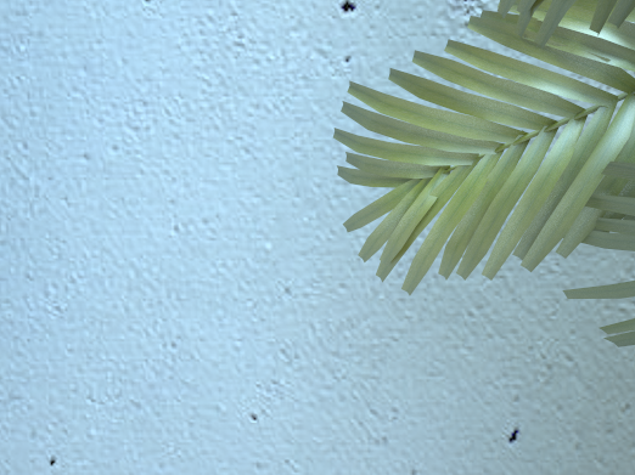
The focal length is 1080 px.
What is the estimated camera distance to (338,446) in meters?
0.98

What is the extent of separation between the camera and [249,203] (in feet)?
3.20

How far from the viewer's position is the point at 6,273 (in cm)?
97

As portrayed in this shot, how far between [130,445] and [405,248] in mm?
422

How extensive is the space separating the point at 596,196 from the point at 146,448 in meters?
0.55

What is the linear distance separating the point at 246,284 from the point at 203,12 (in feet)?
0.82

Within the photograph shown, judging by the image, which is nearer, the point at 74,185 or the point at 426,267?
the point at 426,267

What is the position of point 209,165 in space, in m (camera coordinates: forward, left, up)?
(0.97, 0.10, 0.07)

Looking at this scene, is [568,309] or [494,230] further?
[568,309]

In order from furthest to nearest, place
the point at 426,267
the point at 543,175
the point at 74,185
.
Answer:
1. the point at 74,185
2. the point at 426,267
3. the point at 543,175

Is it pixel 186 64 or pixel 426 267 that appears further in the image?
pixel 186 64

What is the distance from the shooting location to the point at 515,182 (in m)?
0.60

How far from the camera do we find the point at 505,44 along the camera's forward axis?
59 cm

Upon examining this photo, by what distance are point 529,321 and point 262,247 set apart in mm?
252

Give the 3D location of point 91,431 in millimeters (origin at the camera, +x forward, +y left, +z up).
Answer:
(973, 205, -177)

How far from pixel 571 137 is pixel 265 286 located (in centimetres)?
44

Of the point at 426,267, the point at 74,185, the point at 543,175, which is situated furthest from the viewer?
the point at 74,185

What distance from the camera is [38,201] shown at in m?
0.97

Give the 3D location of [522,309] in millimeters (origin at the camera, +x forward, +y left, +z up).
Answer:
(992, -185, -65)

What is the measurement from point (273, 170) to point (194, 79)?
11cm

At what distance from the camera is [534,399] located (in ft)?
3.26

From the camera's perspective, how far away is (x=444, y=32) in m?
0.98

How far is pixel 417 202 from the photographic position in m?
0.64
